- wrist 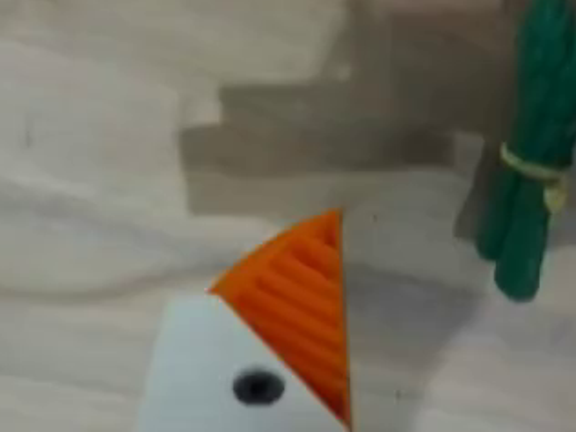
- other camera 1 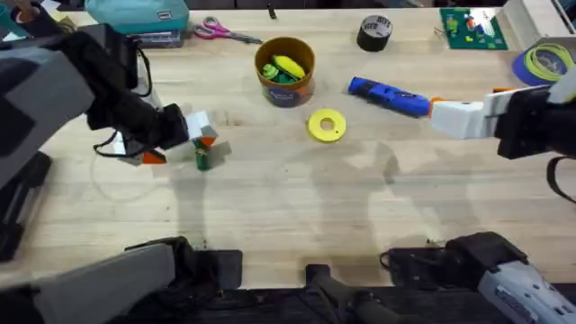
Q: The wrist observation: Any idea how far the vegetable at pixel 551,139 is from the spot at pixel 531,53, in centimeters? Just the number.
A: 2.8
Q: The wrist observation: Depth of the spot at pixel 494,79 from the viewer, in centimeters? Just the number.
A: 21.7
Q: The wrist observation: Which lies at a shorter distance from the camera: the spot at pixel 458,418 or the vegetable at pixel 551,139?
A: vegetable at pixel 551,139
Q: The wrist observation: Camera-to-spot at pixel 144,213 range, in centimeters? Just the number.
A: 23.7
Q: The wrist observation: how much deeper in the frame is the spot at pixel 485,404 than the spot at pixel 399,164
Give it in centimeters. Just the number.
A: 5.2
